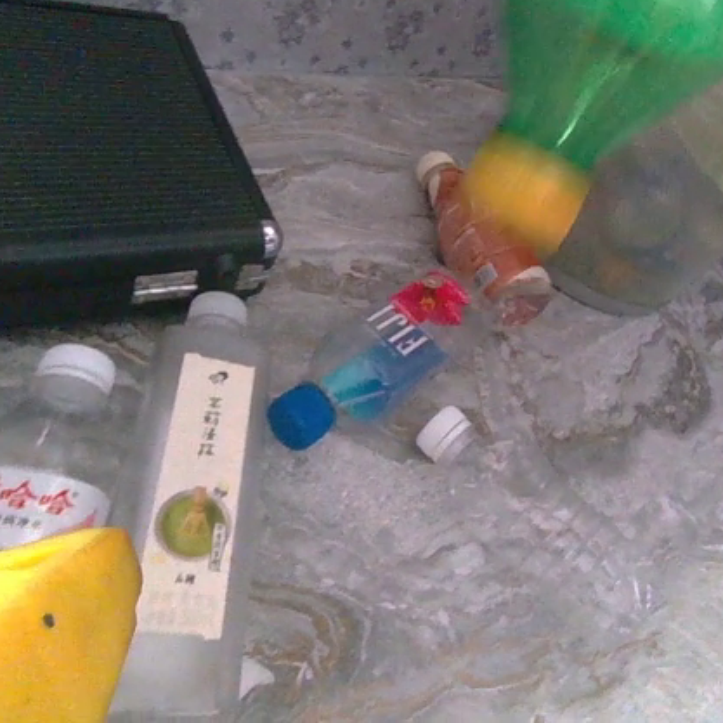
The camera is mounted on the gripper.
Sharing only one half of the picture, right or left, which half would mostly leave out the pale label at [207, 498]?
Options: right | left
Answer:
right
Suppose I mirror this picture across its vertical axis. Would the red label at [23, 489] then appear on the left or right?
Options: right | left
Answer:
right
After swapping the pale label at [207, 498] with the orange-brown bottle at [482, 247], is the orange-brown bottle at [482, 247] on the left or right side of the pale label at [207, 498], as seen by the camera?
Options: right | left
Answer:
left
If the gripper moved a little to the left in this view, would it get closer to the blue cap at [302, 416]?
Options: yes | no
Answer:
yes
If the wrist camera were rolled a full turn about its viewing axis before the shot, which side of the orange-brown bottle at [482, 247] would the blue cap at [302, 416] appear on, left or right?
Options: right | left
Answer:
left
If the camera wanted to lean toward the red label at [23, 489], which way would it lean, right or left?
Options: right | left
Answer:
left
